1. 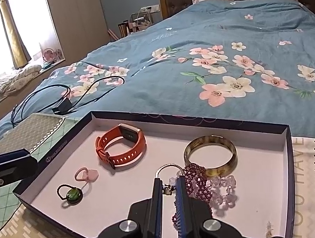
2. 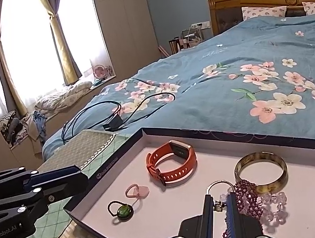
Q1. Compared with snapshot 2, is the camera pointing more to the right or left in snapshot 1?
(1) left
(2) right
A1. 2

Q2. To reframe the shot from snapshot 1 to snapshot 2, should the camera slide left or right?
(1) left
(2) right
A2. 1

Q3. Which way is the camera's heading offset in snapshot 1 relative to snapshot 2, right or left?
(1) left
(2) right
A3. 2

